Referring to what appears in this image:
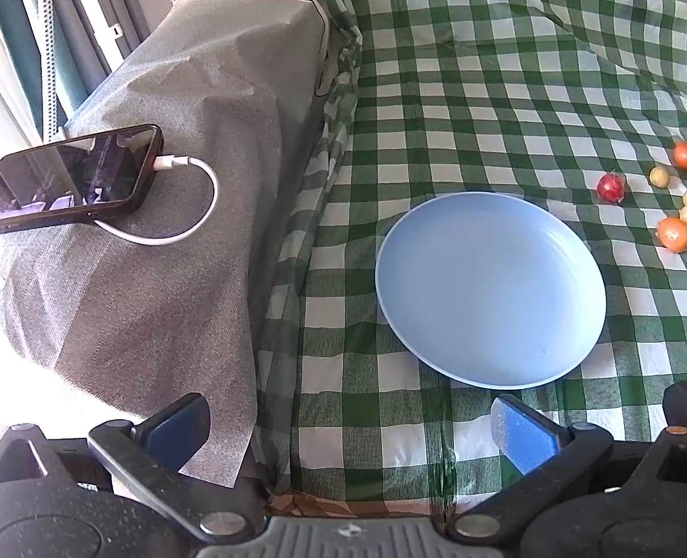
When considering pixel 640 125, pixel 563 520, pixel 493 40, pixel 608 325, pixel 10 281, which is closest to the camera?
pixel 563 520

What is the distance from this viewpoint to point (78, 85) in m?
0.656

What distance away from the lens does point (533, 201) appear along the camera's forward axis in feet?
1.347

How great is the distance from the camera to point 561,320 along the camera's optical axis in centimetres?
32.4

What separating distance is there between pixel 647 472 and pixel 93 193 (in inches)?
11.22

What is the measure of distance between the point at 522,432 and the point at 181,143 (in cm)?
27.9

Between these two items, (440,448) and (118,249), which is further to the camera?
(440,448)

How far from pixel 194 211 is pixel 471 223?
250 millimetres

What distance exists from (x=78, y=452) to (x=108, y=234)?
0.597 ft

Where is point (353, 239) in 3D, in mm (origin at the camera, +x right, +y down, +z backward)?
(9, -37, -400)

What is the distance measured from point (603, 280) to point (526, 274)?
3.15 inches

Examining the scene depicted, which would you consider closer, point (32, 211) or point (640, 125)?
point (32, 211)

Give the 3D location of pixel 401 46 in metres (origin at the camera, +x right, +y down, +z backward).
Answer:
(0.085, -0.350, -0.579)

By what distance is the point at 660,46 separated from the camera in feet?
1.615

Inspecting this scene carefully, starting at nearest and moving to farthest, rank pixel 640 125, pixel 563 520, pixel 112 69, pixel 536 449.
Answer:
pixel 563 520, pixel 536 449, pixel 640 125, pixel 112 69

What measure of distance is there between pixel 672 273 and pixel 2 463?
0.494 metres

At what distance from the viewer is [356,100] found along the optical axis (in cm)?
49.5

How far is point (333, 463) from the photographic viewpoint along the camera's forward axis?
288mm

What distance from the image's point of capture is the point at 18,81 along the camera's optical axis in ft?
2.016

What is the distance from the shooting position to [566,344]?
30.8 cm

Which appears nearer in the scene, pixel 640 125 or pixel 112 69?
pixel 640 125

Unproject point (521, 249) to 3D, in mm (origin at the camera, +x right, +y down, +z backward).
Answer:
(161, -28, -368)

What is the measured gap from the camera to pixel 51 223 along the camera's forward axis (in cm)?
22.6
